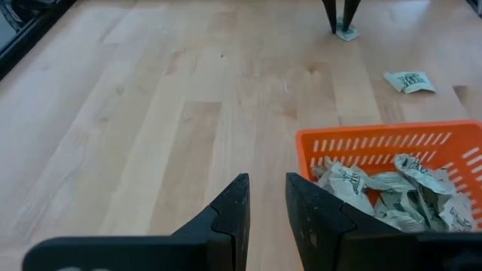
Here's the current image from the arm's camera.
The left/right displacement of the orange slotted plastic bin located at (x=444, y=143) relative to the tool tip is 16.7cm right.
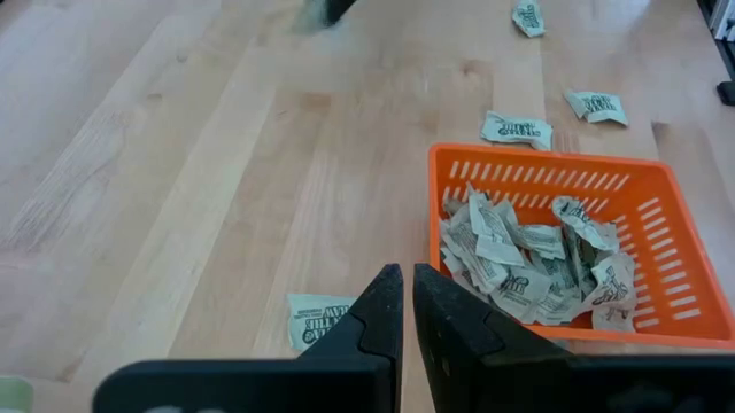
The left/right displacement of the orange slotted plastic bin located at (x=626, y=188) relative to the tool tip is 16.0cm right.
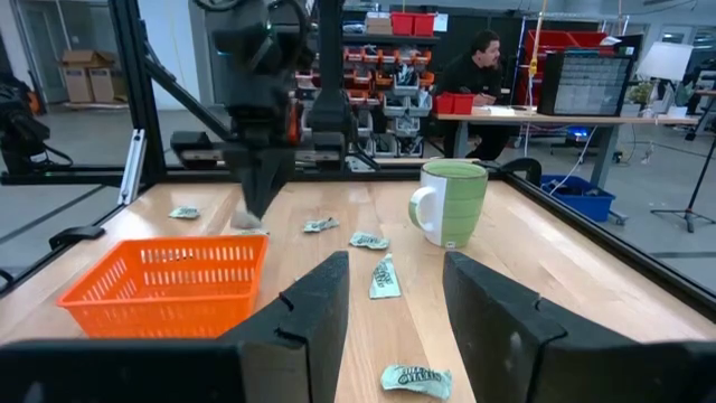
The left/right displacement of the orange slotted plastic bin located at (x=170, y=287) relative to the tool tip is 21.5cm left.
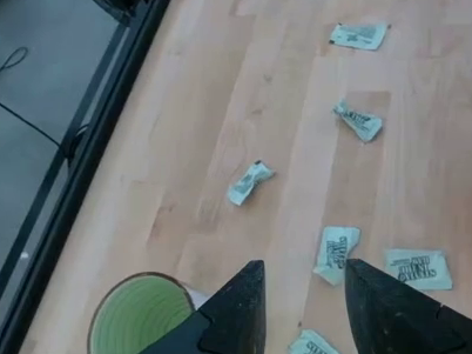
The left/right displacement of the green cup located at (x=145, y=307) relative to the tool tip is 9.9cm left.
